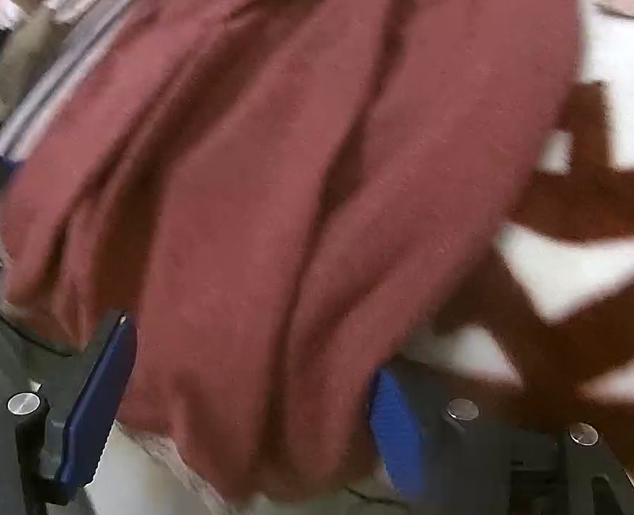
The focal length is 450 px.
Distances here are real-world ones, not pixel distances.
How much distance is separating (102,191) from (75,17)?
17.85 inches

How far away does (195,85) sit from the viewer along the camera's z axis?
0.540 feet

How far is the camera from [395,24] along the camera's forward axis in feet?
0.507

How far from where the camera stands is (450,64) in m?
0.129

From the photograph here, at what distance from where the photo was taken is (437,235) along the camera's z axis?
10.7 centimetres

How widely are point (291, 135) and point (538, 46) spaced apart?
0.087m

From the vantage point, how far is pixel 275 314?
0.113 metres

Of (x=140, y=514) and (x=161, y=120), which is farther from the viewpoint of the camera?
(x=140, y=514)

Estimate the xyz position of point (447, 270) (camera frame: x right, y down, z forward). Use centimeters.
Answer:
(3.1, 0.4, 10.3)

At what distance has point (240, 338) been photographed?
4.61 inches

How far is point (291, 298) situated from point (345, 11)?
0.391 ft

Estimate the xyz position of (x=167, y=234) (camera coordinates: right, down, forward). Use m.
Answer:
(-0.051, -0.008, 0.145)

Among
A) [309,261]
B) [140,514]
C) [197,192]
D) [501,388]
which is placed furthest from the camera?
[140,514]

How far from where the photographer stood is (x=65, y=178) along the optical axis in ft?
0.605

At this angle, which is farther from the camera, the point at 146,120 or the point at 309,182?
the point at 146,120

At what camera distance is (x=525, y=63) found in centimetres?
11.3

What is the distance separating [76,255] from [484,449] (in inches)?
6.31

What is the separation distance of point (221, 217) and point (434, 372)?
0.269 feet

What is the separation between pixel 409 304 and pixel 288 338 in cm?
3.2

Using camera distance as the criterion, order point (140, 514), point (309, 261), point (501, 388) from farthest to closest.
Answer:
1. point (140, 514)
2. point (309, 261)
3. point (501, 388)

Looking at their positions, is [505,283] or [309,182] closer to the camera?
[505,283]

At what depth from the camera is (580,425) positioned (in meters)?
0.077

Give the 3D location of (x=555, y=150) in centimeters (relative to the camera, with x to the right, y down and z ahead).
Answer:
(6.6, -2.6, 10.5)
